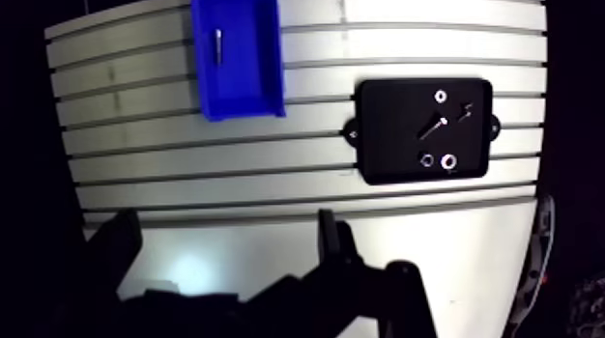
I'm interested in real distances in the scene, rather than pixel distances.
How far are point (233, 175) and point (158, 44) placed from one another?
0.737ft

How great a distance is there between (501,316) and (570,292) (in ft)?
5.641

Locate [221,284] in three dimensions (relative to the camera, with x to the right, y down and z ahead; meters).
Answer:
(-0.137, 0.197, 0.600)

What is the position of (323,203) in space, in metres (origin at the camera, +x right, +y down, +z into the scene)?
(0.031, 0.052, 0.560)

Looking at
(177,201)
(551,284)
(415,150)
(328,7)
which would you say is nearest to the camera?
(328,7)

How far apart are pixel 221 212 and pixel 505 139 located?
1.524 ft

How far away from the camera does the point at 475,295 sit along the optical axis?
606mm

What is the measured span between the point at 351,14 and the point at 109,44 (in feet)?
1.162

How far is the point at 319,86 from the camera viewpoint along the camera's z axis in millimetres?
501

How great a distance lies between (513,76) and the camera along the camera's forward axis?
1.605 feet

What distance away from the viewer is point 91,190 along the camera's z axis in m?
0.556

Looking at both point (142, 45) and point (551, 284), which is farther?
point (551, 284)

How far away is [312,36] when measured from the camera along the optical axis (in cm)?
47.9

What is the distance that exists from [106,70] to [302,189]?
353mm

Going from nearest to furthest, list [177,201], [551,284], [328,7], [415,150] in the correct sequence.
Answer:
[328,7], [415,150], [177,201], [551,284]

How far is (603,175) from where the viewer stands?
149.8 centimetres

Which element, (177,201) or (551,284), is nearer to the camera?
(177,201)

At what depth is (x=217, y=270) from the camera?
590 millimetres

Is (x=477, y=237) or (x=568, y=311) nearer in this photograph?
(x=477, y=237)

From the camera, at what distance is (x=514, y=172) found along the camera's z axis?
1.769 ft

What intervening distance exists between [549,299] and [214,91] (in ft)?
7.265

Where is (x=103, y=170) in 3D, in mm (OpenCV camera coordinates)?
(-324, 1, 543)

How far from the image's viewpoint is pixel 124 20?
1.548 feet
